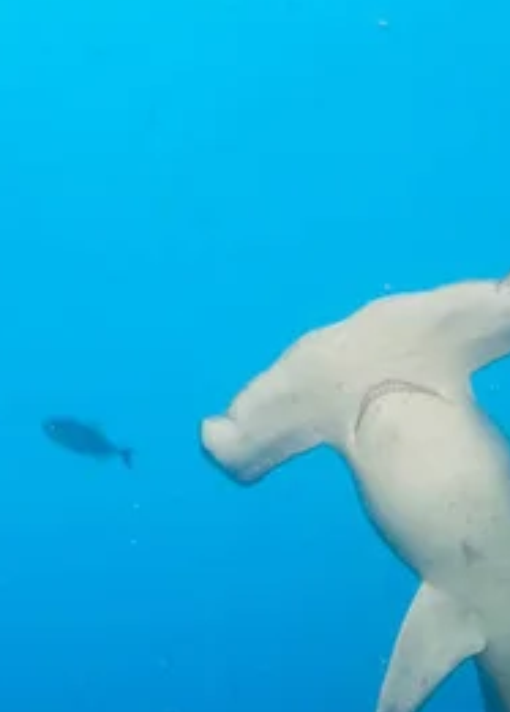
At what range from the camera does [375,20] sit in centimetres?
644

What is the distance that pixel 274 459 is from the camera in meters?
4.92

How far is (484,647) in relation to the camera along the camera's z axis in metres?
5.04

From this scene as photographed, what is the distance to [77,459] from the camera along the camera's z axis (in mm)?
8215

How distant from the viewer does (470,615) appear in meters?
4.94

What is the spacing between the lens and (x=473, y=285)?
177 inches

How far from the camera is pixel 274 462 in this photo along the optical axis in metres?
4.95

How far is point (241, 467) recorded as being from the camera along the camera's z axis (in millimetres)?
4897
